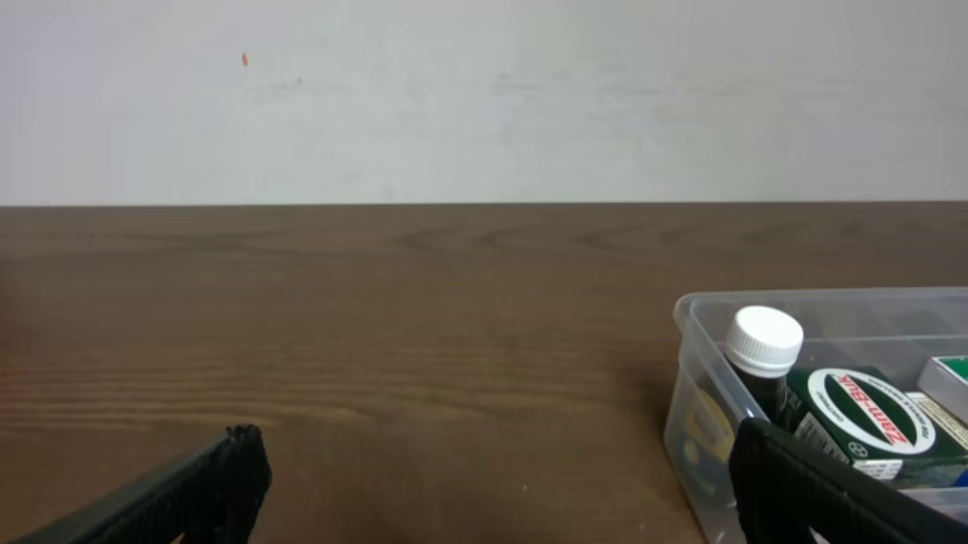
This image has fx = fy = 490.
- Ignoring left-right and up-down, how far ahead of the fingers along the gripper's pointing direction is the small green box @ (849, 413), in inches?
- 4.7 in ahead.
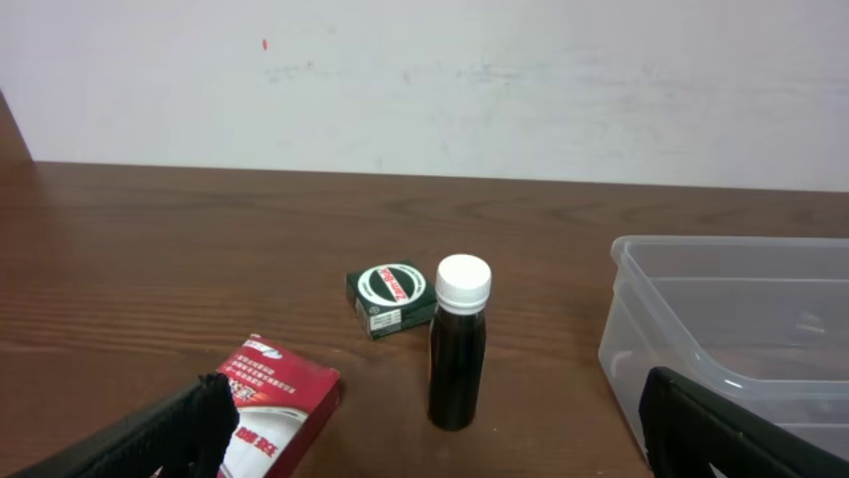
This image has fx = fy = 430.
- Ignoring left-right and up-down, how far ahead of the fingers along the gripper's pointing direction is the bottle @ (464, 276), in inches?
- 5.0 in ahead.
